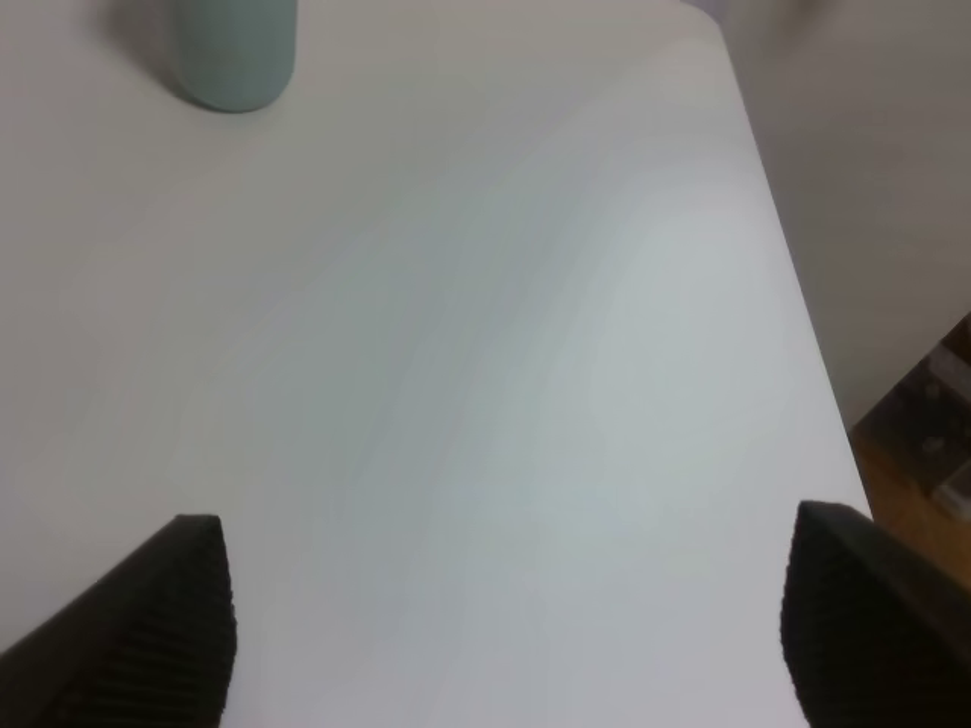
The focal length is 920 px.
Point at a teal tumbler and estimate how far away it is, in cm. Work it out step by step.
Position in the image: (234, 46)
Edge pixels: (173, 56), (295, 56)
Span in the image = 295 - 173 = 122 px
True span ≈ 6.9 cm
Depth = focal length * true span / span in the image = 920 * 6.9 / 122 = 52.0 cm
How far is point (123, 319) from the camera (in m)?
0.444
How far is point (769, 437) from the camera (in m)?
0.476
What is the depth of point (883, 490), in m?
1.592
